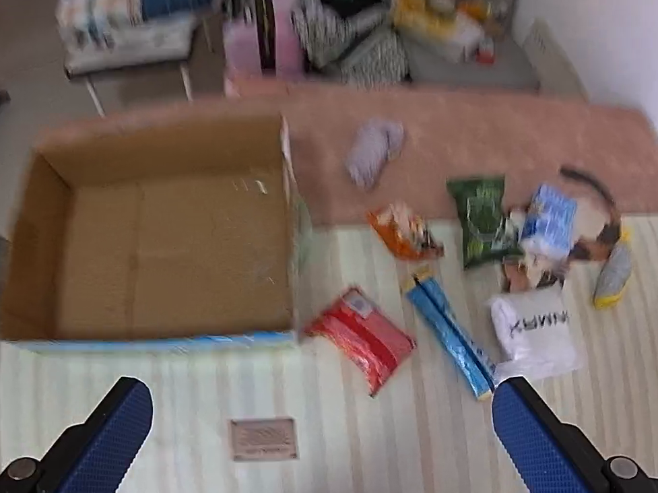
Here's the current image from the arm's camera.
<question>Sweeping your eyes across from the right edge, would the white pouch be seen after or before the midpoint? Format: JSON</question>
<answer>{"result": "before"}</answer>
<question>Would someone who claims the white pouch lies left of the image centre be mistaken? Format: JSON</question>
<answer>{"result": "yes"}</answer>
